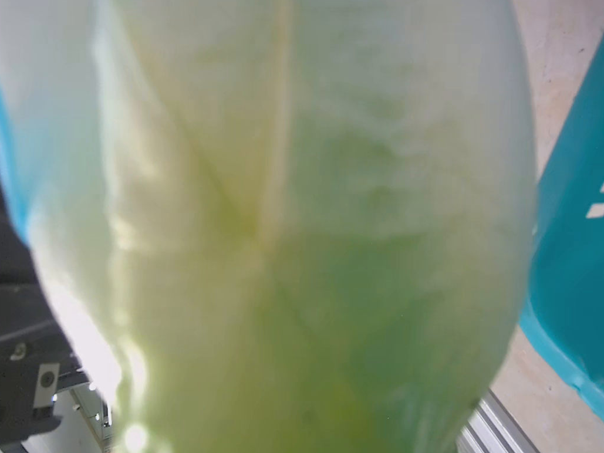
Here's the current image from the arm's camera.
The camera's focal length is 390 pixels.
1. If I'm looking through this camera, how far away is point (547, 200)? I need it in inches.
5.5 inches
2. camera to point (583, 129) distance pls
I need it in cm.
12.4 centimeters
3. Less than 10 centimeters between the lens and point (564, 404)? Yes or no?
no
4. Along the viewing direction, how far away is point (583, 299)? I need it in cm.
15.5 centimeters
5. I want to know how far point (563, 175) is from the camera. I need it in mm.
133 millimeters
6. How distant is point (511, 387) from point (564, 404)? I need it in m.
0.047 meters
